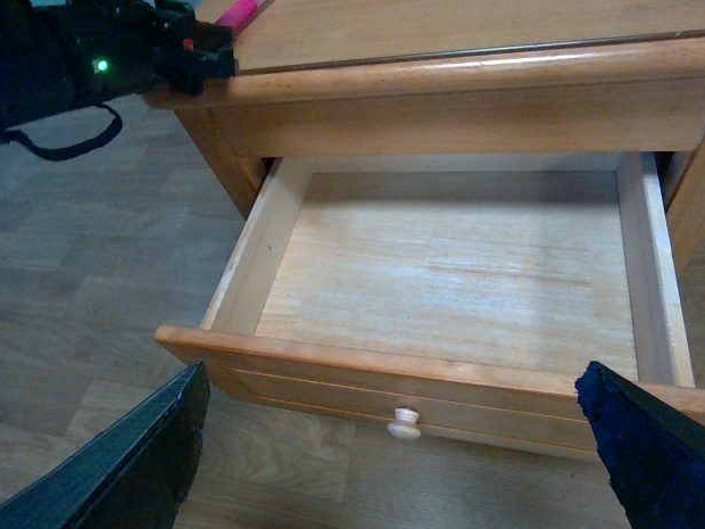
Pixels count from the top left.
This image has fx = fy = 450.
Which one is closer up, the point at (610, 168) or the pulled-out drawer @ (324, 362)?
The pulled-out drawer @ (324, 362).

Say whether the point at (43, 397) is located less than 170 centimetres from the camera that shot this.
Yes.

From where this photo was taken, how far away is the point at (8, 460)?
77.9 centimetres.

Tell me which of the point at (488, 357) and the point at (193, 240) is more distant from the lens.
The point at (193, 240).

